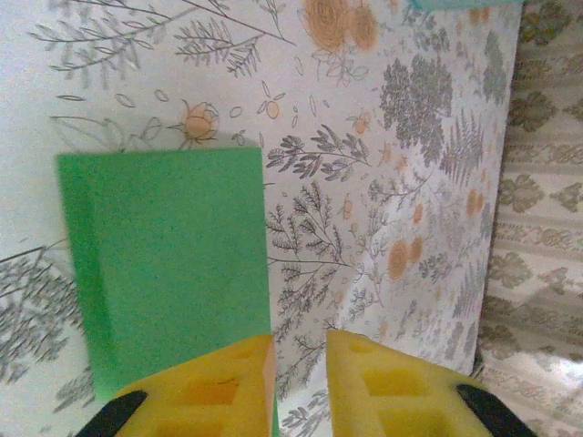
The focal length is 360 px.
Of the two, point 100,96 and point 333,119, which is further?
point 333,119

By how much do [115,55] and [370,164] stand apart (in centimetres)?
19.5

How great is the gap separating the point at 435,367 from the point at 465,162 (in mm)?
436

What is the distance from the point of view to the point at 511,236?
0.634 metres

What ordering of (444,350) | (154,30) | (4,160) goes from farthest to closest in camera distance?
(444,350) > (154,30) > (4,160)

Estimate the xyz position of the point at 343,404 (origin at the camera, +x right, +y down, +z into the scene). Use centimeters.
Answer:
(0.9, 3.3, 6.2)

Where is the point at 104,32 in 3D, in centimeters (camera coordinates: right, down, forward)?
(-7.0, -6.9, 13.0)

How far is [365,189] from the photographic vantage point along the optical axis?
0.916 ft

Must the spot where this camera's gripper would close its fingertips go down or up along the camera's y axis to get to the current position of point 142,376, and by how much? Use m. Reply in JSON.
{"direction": "down", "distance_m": 0.033}

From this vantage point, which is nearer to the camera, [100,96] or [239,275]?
[100,96]

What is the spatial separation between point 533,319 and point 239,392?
2.351 ft

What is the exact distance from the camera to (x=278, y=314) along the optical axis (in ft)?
0.731

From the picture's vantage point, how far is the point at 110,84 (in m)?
0.134

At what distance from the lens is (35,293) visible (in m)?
0.125

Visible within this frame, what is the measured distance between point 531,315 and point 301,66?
64.1 centimetres

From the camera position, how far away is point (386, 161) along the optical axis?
298mm

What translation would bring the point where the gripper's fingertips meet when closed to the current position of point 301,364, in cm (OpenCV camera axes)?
(0.3, 6.8, 15.5)

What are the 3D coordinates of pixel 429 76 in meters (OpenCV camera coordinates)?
(0.129, -0.136, 0.337)

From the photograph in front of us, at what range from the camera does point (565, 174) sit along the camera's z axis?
575mm

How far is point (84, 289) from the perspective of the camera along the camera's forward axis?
0.136m

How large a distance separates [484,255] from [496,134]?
0.192 m

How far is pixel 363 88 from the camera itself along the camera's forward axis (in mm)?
259

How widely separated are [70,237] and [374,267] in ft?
0.776

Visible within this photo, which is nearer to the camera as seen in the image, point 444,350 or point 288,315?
point 288,315

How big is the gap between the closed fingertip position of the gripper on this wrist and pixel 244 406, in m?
0.036

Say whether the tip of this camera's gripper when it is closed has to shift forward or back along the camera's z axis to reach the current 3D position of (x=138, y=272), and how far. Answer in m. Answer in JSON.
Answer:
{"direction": "forward", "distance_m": 0.049}

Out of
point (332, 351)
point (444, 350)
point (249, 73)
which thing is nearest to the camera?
point (332, 351)
